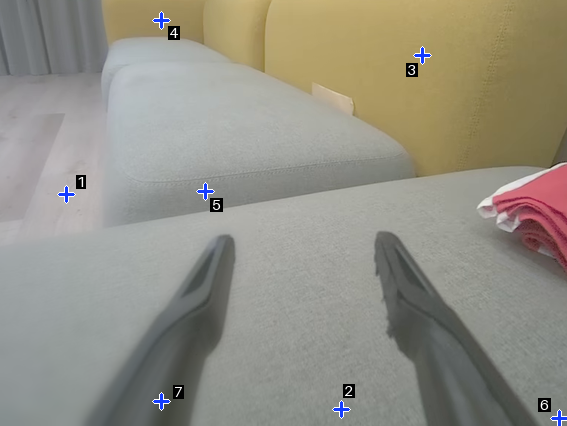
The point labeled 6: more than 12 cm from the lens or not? Yes.
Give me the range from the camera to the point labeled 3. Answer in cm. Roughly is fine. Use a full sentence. The point labeled 3 has a depth from the camera of 72 cm.
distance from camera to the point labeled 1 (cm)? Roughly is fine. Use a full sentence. The photo places the point labeled 1 at a depth of 120 cm.
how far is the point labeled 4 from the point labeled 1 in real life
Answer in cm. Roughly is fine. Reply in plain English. Straight-line distance, the point labeled 1 to the point labeled 4: 178 cm.
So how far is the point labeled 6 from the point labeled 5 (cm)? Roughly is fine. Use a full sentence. The direct distance between the point labeled 6 and the point labeled 5 works out to 48 cm.
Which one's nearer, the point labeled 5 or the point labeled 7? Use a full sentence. For the point labeled 5 versus the point labeled 7, closer to the camera is the point labeled 7.
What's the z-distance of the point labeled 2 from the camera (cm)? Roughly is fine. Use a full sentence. The point labeled 2 is at a depth of 18 cm.
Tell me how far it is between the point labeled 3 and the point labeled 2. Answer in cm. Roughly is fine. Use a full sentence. The point labeled 3 and the point labeled 2 are 72 cm apart.
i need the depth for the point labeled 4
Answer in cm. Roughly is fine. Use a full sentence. The estimated depth of the point labeled 4 from the camera is 247 cm.
